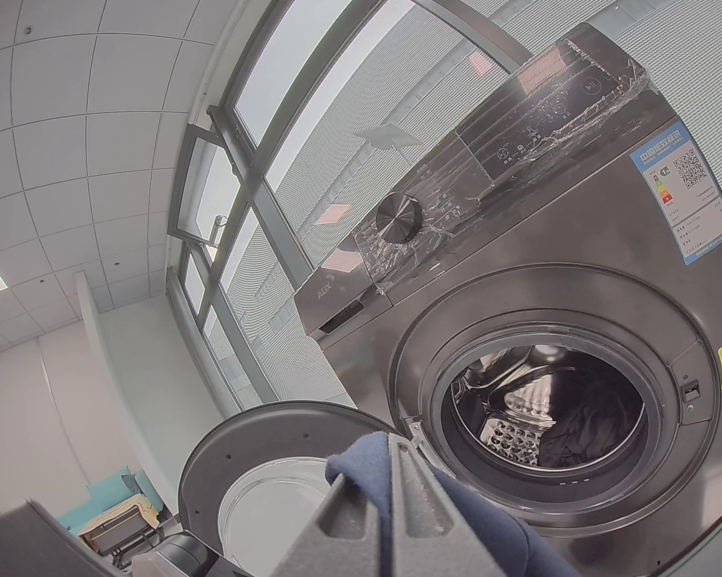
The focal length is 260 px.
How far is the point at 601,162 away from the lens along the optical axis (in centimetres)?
15.4

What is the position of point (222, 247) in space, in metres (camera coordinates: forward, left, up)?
(2.250, 1.283, 0.382)

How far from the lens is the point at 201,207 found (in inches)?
93.97

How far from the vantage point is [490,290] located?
260 mm

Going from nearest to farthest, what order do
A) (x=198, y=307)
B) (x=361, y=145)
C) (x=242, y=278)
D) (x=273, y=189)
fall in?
(x=361, y=145) < (x=273, y=189) < (x=242, y=278) < (x=198, y=307)

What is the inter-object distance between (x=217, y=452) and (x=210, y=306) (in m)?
3.004

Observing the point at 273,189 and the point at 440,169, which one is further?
the point at 273,189

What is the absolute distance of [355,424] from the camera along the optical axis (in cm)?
36.5

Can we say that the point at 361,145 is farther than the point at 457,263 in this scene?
Yes

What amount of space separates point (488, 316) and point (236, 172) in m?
1.894

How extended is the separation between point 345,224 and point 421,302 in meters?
1.142

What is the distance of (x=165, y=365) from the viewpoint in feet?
9.908

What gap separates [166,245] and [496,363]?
11.565 ft

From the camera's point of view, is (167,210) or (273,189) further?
(167,210)

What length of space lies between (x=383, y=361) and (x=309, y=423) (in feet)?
0.487

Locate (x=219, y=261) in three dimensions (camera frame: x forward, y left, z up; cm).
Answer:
(238.3, 138.8, 26.8)

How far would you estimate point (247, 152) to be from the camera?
1.681m

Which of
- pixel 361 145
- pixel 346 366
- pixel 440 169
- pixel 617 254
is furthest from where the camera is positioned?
pixel 361 145

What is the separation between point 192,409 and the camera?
2970mm

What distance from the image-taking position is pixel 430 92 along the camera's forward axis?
93.2 cm

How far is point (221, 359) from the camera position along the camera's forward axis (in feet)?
10.489

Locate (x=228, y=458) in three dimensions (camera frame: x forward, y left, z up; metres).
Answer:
(0.330, 0.208, -0.258)

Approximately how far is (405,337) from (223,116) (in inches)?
89.77
